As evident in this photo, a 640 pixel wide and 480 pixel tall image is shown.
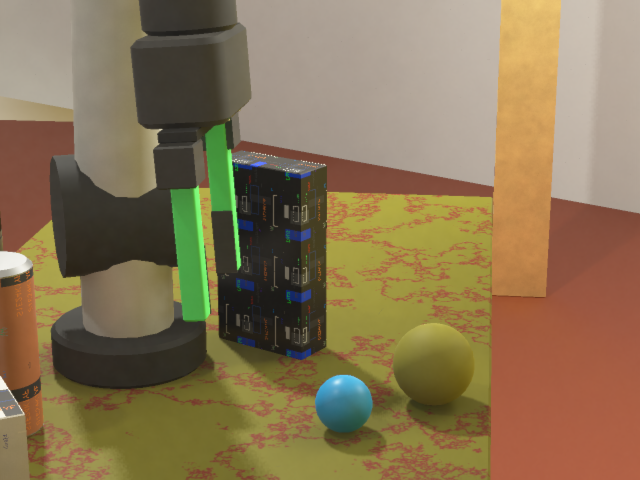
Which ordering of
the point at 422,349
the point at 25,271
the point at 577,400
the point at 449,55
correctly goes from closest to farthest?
the point at 25,271 → the point at 422,349 → the point at 577,400 → the point at 449,55

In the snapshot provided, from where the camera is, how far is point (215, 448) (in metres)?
0.977

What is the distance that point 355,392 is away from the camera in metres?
0.983

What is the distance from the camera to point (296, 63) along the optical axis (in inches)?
194.26

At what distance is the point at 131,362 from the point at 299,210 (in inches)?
7.21

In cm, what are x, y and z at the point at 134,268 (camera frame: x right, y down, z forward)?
(-14.9, 2.3, 107.5)

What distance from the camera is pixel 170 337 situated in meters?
1.092

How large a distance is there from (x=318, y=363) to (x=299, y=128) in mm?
3905

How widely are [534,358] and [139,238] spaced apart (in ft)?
7.008

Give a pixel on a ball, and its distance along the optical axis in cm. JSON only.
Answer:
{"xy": [343, 403], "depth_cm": 97.9}

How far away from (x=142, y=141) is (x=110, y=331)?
0.165m

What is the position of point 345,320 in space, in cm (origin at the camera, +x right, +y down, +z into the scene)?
(2.3, 7.4, 122.7)

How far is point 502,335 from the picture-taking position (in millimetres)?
3218

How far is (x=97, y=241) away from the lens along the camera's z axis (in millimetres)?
1049

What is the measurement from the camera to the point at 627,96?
4151 millimetres

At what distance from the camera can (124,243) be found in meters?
1.057

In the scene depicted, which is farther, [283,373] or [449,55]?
[449,55]

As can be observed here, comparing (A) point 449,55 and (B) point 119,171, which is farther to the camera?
(A) point 449,55
